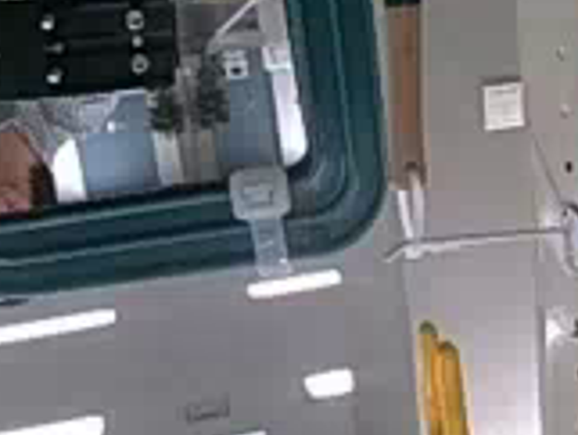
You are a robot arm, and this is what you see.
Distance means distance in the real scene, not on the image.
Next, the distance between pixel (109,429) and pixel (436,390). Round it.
around 297 cm
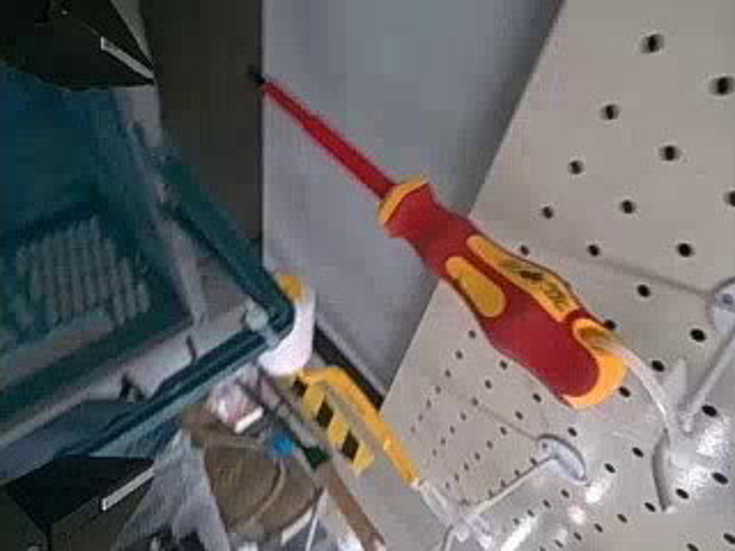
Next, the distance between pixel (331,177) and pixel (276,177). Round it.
around 10 cm
